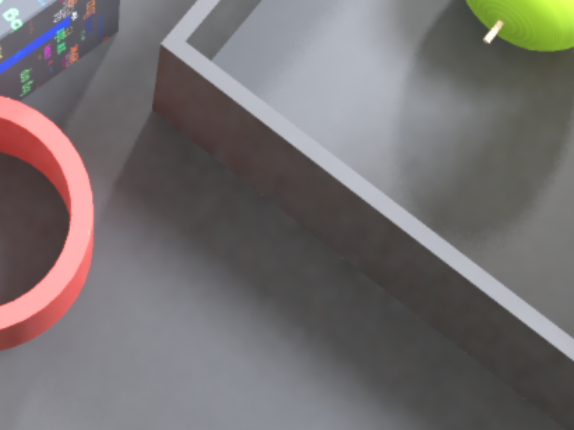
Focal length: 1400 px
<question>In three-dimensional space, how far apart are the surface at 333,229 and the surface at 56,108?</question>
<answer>Approx. 12.5 cm</answer>
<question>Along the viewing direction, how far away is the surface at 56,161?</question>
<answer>Approx. 52.1 cm</answer>
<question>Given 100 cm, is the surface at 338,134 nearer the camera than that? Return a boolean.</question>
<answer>True</answer>
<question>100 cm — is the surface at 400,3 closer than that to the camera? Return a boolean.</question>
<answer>True</answer>
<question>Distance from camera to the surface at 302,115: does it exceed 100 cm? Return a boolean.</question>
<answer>False</answer>
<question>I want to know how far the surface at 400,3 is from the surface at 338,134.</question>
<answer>Approx. 6.5 cm</answer>
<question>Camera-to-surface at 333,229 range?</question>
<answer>Approx. 55.3 cm</answer>
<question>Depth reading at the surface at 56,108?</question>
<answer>Approx. 57.3 cm</answer>
